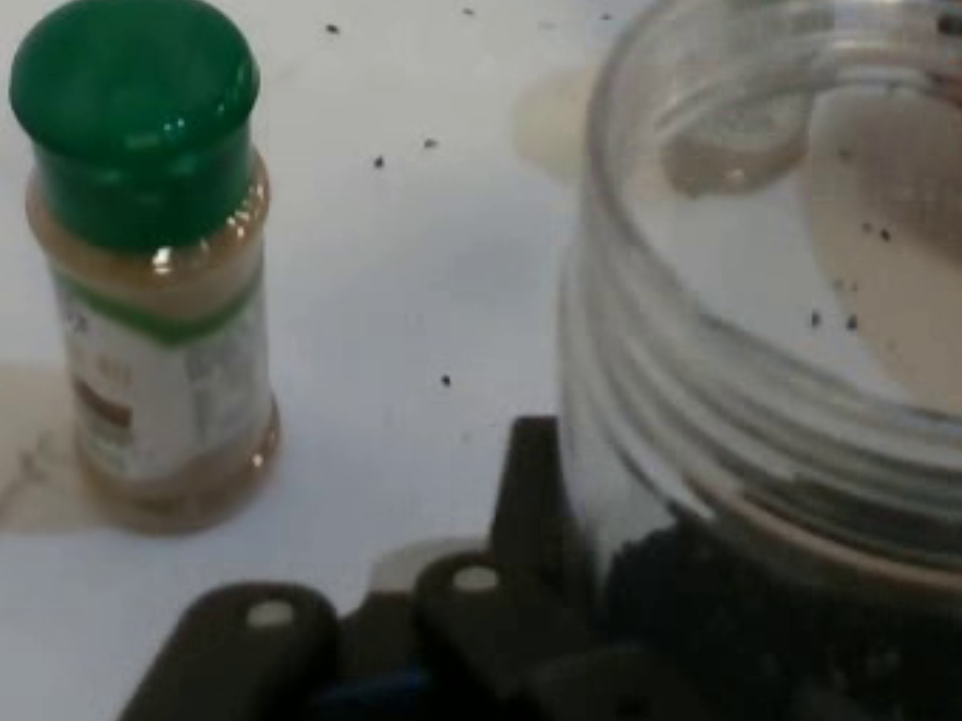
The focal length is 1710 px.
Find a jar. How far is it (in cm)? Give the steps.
Pixel: (134, 80)
Edges: (52, 269), (260, 248)
Size in pixels = √((260 - 52)² + (269 - 248)²) = 209 px
Real size ≈ 3.3 cm
Depth = focal length × real size / size in pixels = 1710 × 3.3 / 209 = 27.0 cm
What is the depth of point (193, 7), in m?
0.27
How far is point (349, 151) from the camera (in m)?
0.40
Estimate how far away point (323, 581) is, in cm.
31.9
